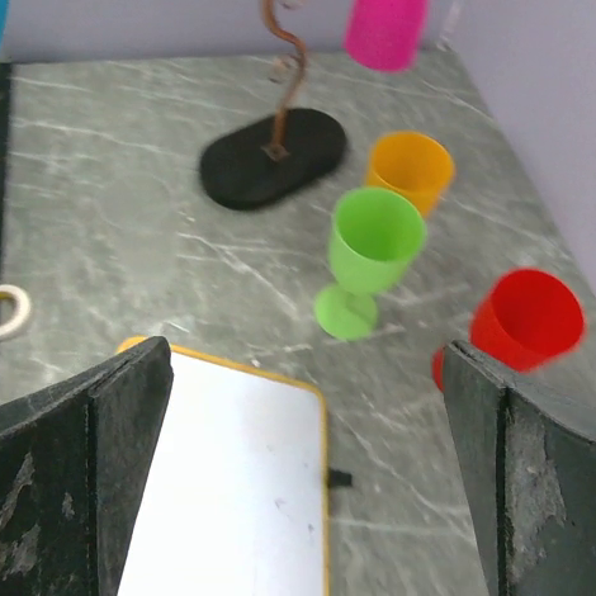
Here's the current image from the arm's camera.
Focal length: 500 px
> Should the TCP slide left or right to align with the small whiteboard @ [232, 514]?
left
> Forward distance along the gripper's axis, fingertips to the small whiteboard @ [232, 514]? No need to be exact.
3 centimetres
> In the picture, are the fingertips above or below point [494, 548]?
above
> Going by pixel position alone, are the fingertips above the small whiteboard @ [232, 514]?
yes
